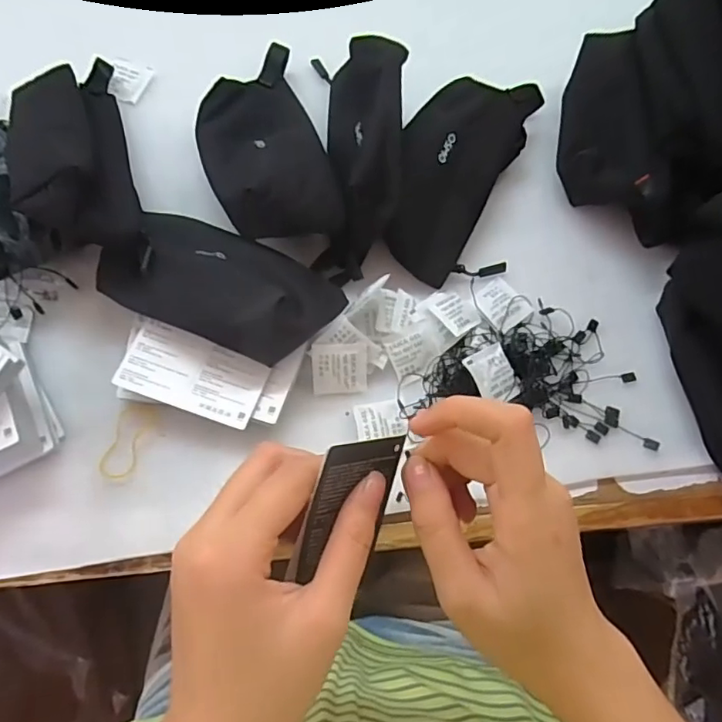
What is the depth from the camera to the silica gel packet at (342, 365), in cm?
41.8
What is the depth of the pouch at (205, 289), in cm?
40.3
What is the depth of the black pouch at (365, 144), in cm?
45.5
